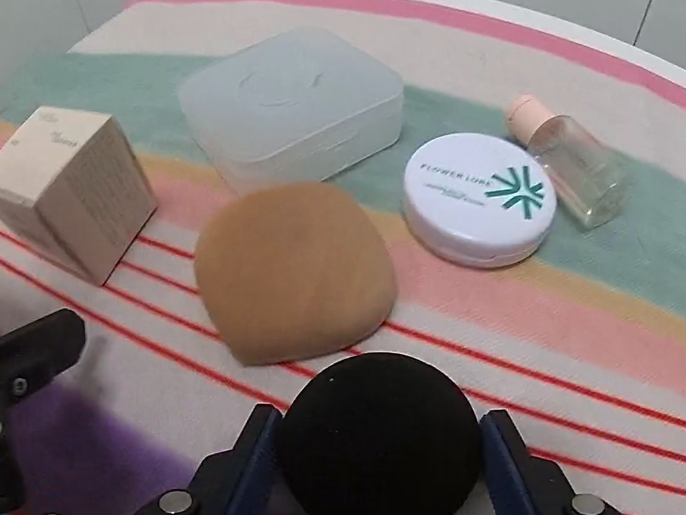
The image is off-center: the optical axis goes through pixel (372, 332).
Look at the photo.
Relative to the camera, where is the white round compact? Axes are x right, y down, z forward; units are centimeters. (3.5, -3.6, 14.8)
